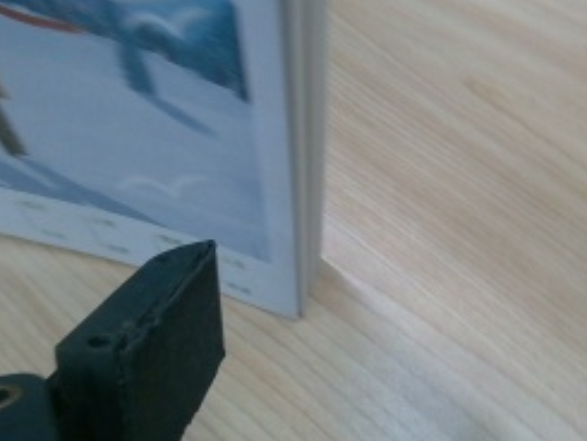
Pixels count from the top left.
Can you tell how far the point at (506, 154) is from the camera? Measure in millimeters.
195

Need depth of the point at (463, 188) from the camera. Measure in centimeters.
18.9

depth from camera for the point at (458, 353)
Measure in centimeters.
15.7

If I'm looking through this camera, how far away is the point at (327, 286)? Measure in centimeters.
17.5

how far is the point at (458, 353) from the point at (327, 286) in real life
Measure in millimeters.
48

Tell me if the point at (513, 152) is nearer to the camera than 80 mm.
No

